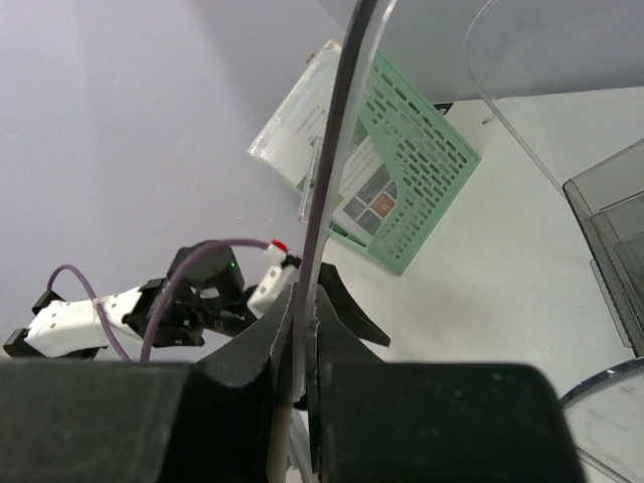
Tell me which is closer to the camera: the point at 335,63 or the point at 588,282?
the point at 588,282

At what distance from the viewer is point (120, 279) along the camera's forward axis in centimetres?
89.2

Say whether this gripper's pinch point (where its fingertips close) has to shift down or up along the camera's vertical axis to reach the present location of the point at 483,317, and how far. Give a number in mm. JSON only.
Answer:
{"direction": "down", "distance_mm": 75}

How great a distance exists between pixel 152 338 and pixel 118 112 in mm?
569

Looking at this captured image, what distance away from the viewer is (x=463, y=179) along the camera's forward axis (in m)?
0.696

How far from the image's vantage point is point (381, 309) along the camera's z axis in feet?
2.242

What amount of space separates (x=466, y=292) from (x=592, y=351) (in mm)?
185

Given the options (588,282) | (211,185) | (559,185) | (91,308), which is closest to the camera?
(588,282)

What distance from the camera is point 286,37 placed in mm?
868

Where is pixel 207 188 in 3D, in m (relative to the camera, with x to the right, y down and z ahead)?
(-0.262, -0.135, 0.902)

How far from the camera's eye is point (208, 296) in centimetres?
40.2

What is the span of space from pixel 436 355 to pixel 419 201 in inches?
10.41

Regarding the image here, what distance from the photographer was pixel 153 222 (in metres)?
0.883

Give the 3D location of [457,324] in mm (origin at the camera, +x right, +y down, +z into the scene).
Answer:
(186, 106, 541)

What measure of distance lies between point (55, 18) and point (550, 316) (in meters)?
0.951

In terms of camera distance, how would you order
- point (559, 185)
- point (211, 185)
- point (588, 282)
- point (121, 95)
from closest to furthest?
1. point (588, 282)
2. point (559, 185)
3. point (121, 95)
4. point (211, 185)

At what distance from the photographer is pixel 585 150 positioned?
53.4 cm

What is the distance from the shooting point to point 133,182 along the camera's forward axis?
84.6cm

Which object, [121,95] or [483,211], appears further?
[121,95]

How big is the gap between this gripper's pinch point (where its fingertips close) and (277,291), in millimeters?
207

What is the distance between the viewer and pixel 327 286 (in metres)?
0.426

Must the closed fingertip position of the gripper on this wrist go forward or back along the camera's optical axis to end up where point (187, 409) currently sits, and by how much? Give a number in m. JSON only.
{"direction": "back", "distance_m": 0.116}

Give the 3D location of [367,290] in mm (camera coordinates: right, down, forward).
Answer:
(86, 81, 747)

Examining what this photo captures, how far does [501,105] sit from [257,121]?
1.683 feet

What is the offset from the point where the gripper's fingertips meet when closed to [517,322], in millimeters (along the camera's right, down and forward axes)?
(242, 74, 324)

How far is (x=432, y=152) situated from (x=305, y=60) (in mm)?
419

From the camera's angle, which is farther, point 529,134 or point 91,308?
point 529,134
